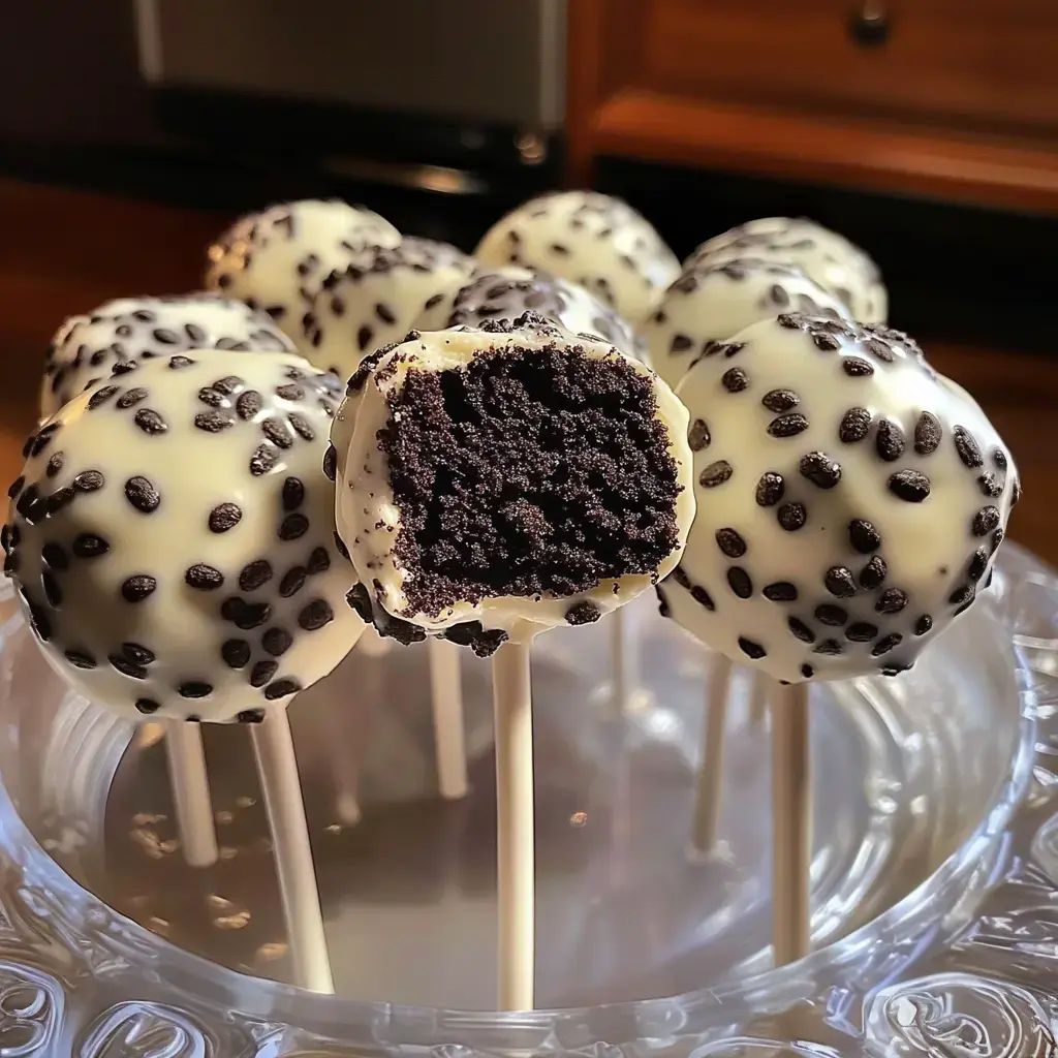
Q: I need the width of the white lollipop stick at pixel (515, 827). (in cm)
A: 0.4 cm.
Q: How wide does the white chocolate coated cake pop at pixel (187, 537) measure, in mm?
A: 39 mm.
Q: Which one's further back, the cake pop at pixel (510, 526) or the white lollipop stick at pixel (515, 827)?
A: The white lollipop stick.
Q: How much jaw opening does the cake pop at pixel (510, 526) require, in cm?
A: 3.7 cm.
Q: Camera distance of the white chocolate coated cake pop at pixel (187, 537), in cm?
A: 22.8 cm.
